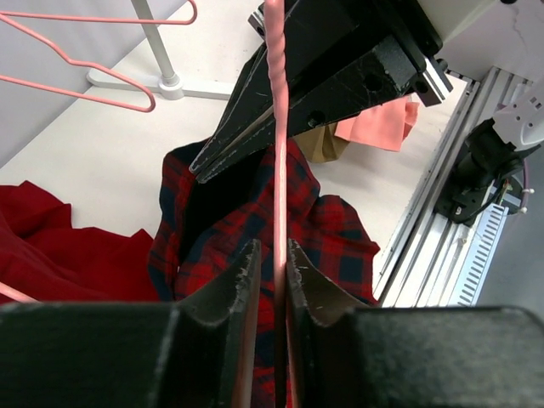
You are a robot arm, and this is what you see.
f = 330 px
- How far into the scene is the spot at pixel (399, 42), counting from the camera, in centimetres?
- 12.1 centimetres.
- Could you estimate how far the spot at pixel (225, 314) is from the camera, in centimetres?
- 7.0 centimetres.
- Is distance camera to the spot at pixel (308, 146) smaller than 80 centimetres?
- Yep.
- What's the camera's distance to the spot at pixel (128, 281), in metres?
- 0.538 metres.
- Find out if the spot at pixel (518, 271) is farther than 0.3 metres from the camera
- Yep.
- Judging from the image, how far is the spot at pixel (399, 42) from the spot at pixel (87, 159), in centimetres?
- 66.7 centimetres.
